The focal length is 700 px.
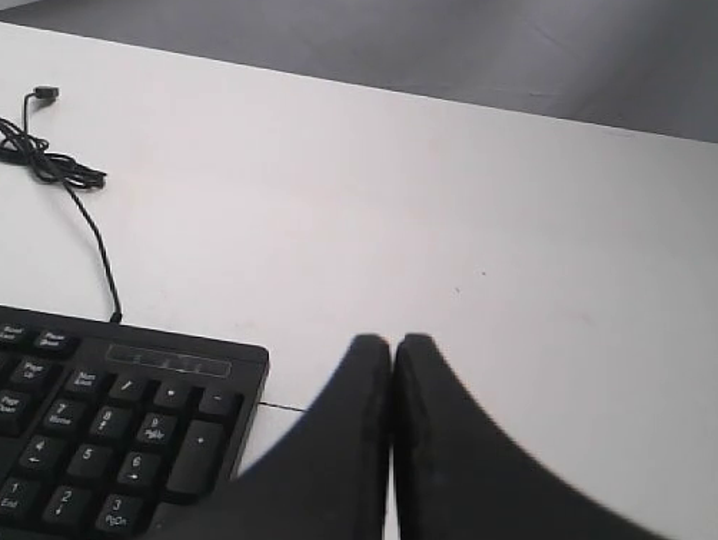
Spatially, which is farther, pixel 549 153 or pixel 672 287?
pixel 549 153

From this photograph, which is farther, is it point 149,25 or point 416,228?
point 149,25

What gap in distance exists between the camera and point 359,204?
49.9 centimetres

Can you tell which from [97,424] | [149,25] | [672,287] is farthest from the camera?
[149,25]

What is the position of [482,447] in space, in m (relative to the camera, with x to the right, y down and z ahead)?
(0.014, 0.020, 0.081)

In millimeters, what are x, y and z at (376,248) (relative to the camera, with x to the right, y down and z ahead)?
(12, -14, 460)

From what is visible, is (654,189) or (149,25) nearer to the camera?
(654,189)

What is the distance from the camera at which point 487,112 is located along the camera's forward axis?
25.63 inches

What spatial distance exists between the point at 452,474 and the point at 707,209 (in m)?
0.55

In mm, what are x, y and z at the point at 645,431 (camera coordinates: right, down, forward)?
(146, 82, 363)

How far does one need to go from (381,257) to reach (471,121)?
23.4cm

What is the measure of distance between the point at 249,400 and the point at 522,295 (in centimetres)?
19.4

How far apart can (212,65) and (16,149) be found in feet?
0.74

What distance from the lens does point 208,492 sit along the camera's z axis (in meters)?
0.28

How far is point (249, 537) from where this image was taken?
60mm

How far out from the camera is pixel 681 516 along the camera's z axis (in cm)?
32.6

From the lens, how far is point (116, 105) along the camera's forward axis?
1.883 ft

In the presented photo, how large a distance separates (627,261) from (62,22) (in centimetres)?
81.1

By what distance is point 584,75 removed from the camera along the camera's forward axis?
0.88 meters

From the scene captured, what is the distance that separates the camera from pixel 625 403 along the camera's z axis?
37.6 cm

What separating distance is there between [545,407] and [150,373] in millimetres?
196

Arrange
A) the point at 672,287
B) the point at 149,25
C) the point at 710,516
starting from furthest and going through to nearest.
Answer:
1. the point at 149,25
2. the point at 672,287
3. the point at 710,516

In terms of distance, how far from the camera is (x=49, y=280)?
1.316ft
